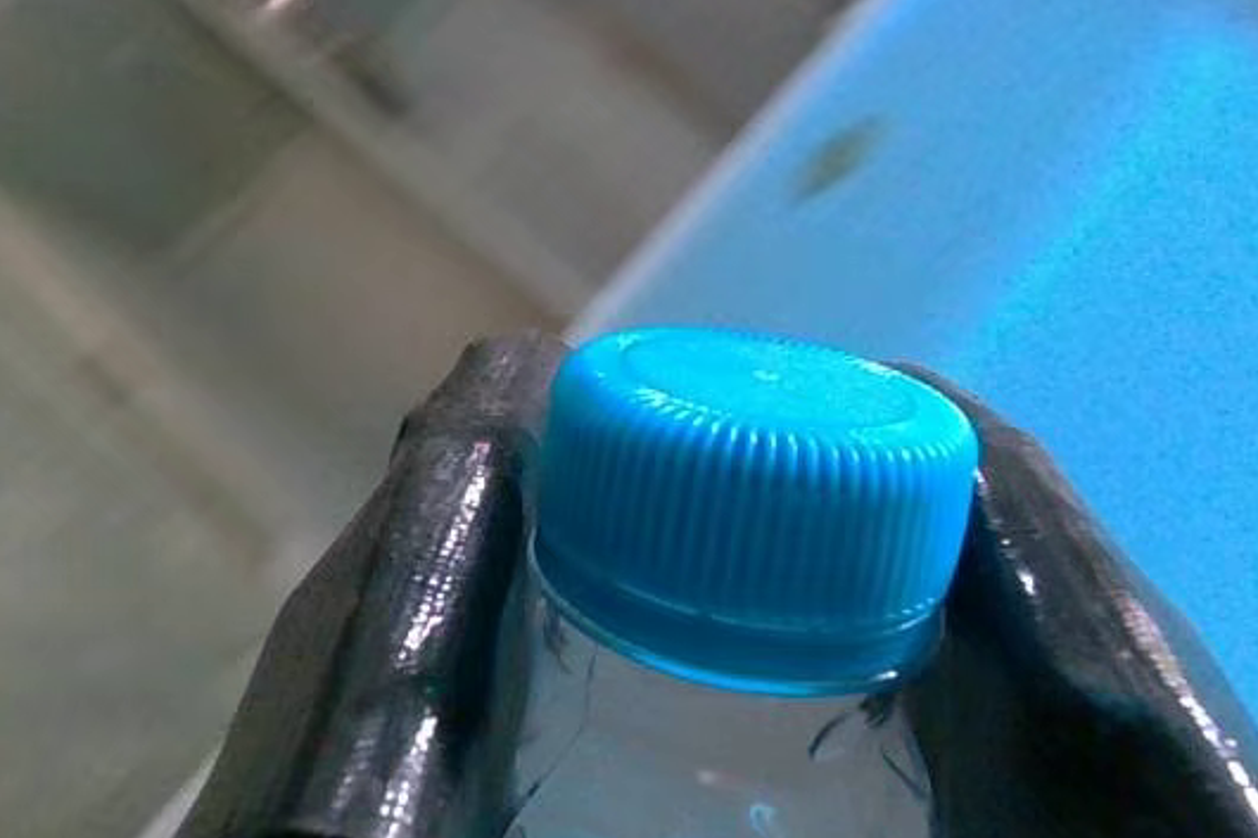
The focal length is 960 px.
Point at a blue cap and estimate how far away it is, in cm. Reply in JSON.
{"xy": [755, 494], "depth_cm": 5.8}
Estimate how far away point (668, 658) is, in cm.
6.2
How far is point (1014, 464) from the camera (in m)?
0.074
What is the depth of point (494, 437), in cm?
7.3
